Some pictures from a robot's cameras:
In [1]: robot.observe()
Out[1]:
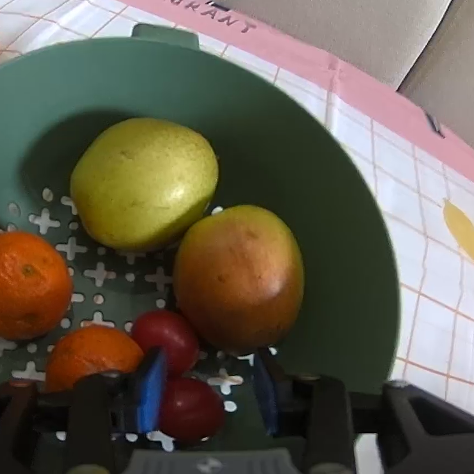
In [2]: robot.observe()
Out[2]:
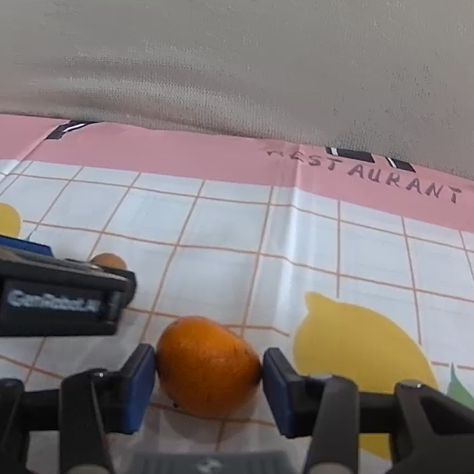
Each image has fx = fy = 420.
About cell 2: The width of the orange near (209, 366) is 3.9 cm.
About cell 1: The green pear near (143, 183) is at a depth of 17.1 cm.
